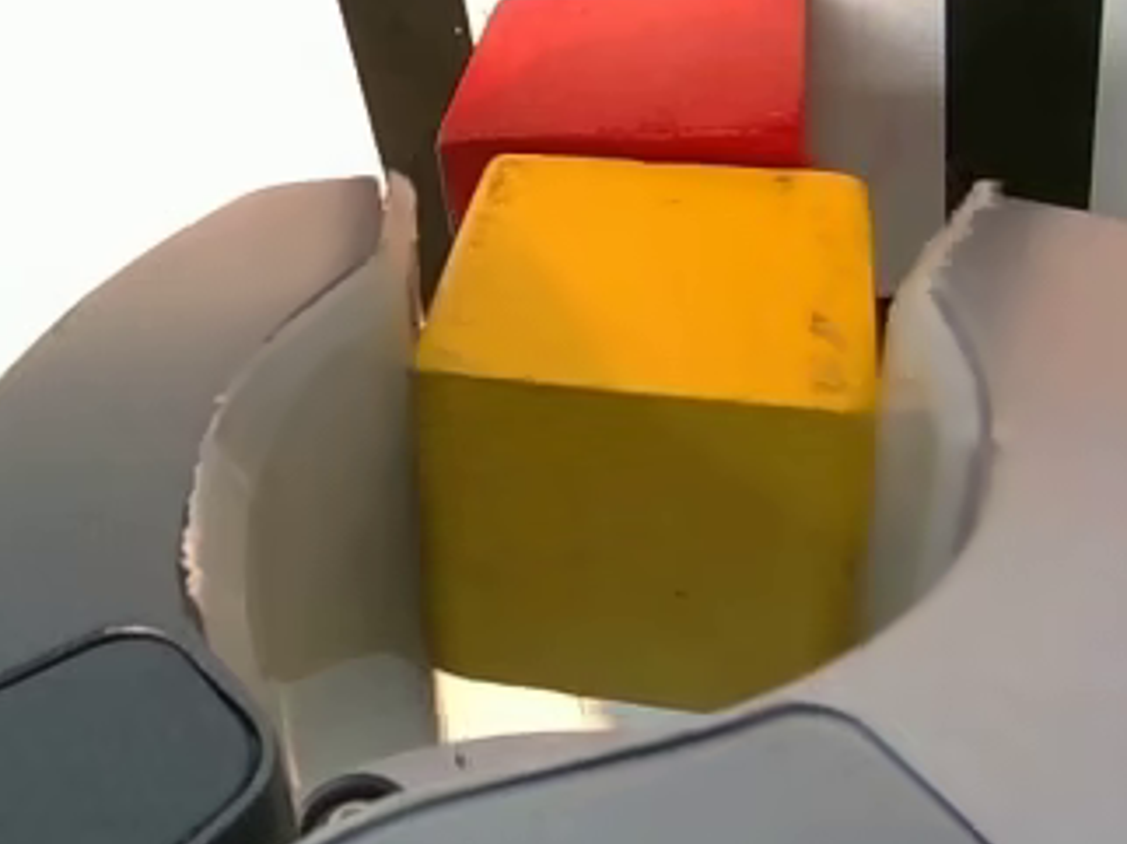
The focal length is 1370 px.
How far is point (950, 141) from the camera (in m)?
0.181
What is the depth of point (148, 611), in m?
0.076
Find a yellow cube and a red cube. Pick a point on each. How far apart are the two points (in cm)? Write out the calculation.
Yellow cube: pixel (649, 358), depth ≈ 11.2 cm
Red cube: pixel (680, 75), depth ≈ 15.6 cm
Gap in the image plane ≈ 3.3 cm
Depth gap = 15.6 − 11.2 = 4.4 cm
Distance = √(gap in the image plane² + depth gap²) = √(3.3² + 4.4²) = 5.5 cm
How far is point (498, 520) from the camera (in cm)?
11.8
